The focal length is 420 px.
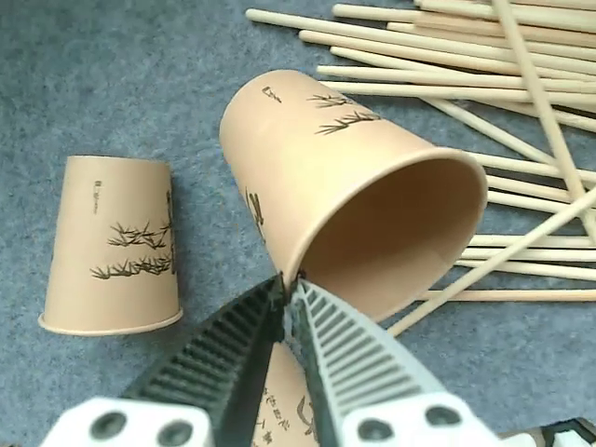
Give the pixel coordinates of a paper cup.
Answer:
[345, 200]

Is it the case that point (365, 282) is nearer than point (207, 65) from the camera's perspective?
Yes

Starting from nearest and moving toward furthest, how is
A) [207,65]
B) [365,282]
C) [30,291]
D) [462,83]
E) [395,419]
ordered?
1. [395,419]
2. [365,282]
3. [462,83]
4. [207,65]
5. [30,291]

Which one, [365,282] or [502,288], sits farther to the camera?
[502,288]

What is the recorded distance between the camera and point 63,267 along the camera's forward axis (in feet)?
0.68

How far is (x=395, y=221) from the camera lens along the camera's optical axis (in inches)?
7.20

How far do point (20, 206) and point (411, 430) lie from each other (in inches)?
12.11

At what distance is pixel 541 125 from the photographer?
20.5 centimetres

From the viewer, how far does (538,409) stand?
0.728 feet

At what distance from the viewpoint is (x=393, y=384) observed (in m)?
0.09

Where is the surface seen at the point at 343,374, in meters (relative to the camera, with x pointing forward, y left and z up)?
(0.091, -0.010, -0.033)

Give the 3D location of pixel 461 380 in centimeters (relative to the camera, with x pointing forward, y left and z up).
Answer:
(23.0, -8.9, -8.6)

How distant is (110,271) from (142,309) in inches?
0.94

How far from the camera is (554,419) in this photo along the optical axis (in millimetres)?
221

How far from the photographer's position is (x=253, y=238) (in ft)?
0.82

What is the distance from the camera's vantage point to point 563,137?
204mm

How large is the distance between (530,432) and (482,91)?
0.591 ft

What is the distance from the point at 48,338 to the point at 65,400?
47 mm
